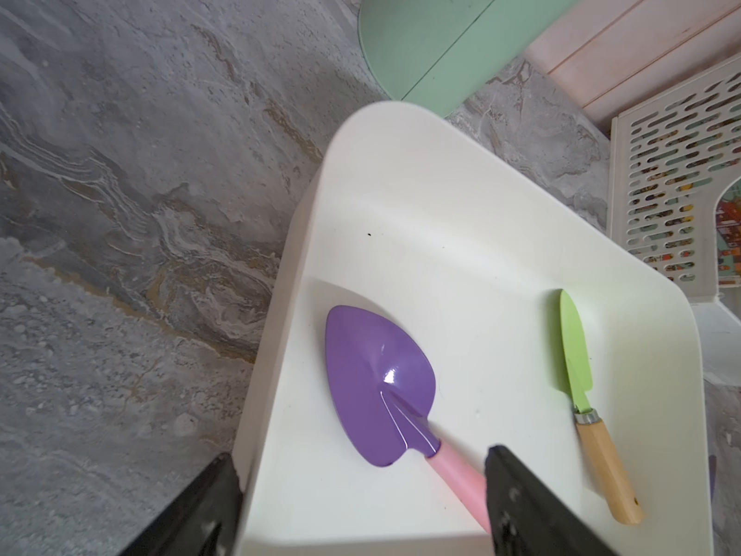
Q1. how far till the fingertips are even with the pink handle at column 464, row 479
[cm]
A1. About 5.8 cm

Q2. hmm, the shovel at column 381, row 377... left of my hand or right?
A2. Right

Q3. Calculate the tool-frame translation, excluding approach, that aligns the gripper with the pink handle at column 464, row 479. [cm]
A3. Right: 6.3 cm, down: 9.9 cm

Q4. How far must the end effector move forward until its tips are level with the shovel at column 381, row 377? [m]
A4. About 0.080 m

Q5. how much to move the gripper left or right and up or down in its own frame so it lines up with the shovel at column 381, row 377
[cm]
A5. Right: 1.1 cm, down: 4.2 cm

